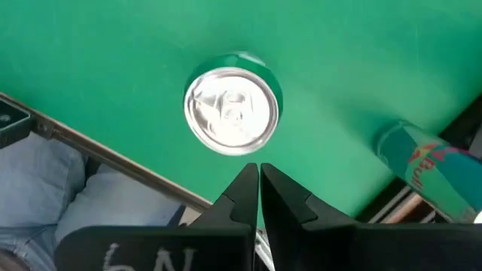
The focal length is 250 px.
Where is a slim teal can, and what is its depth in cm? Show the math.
Location: (425, 163)
Edge pixels: (415, 190), (453, 147)
Span in pixels = √((453 - 415)² + (190 - 147)²) = 57 px
Real span ≈ 4.7 cm
Depth = focal length × real span / span in pixels = 250 × 4.7 / 57 = 20.6 cm
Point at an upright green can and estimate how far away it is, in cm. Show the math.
Location: (231, 111)
Edge pixels: (219, 56), (247, 153)
Span in pixels = √((247 - 219)² + (153 - 56)²) = 101 px
Real span ≈ 6.3 cm
Depth = focal length × real span / span in pixels = 250 × 6.3 / 101 = 15.6 cm
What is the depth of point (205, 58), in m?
0.254
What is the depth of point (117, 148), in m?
0.296
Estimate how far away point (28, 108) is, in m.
0.278
